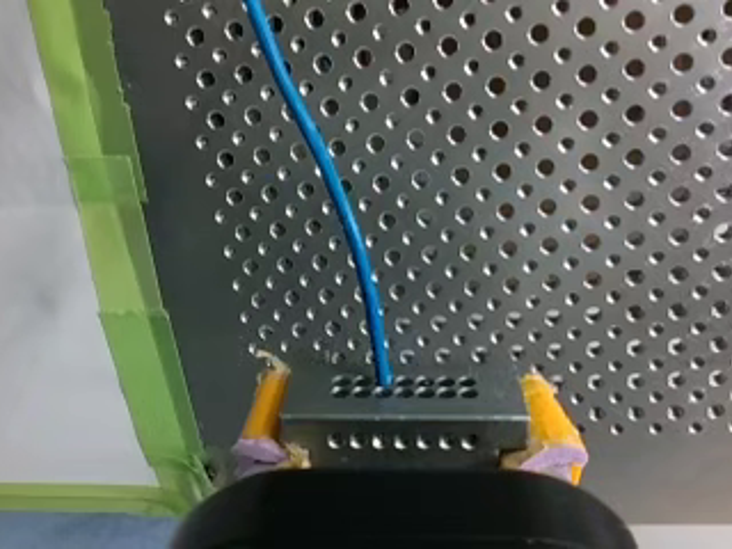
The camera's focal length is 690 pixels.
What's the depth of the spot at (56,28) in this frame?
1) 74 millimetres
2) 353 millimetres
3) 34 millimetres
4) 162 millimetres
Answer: 2
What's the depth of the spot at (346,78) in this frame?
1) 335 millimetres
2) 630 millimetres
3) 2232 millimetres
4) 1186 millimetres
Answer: 1
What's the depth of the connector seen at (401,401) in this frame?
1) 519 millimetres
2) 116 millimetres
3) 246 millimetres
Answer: 2
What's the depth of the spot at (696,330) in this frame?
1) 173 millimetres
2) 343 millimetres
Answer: 2
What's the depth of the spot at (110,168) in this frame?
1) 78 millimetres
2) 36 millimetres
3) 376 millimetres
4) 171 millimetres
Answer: 3
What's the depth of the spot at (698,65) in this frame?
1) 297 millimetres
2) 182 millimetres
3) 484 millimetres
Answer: 1
